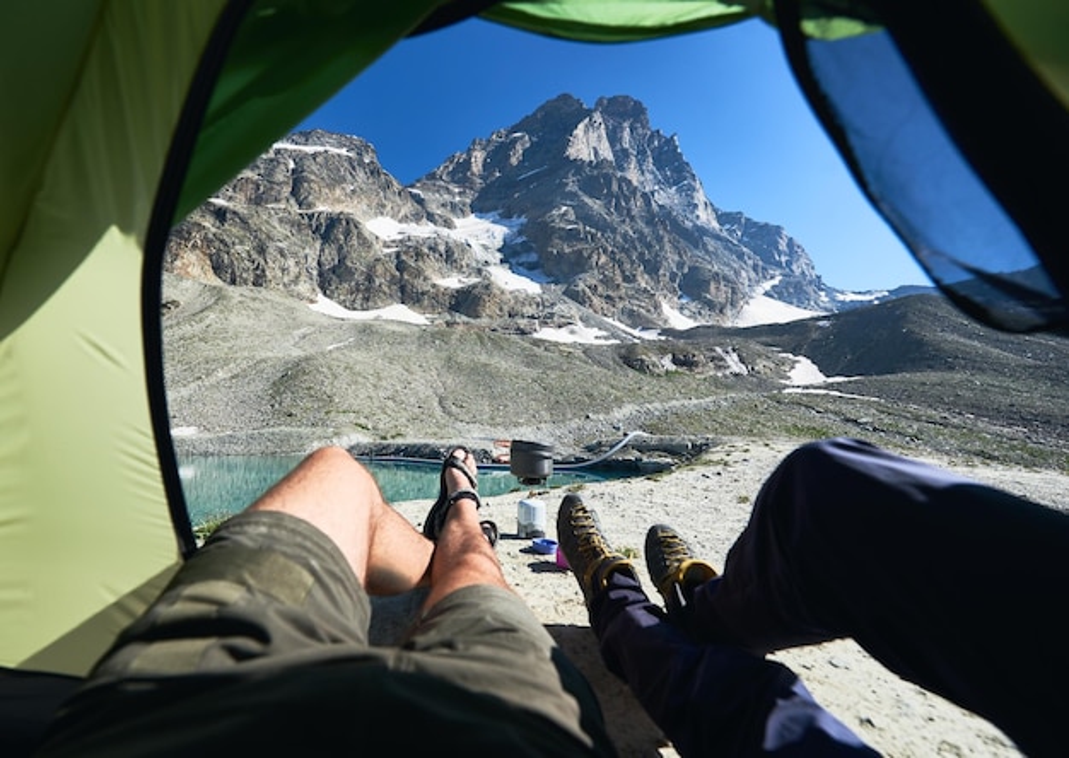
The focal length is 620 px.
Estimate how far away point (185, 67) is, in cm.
106.8
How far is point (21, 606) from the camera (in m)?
0.930
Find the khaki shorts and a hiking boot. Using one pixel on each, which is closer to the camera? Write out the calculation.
Khaki shorts: at (328, 618), depth: about 76.2 cm
Hiking boot: at (586, 547), depth: about 146.1 cm
Depths: 76.2 < 146.1
Answer: khaki shorts
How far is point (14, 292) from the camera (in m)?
1.025
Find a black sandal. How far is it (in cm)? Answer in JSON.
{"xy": [448, 499], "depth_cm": 161.9}
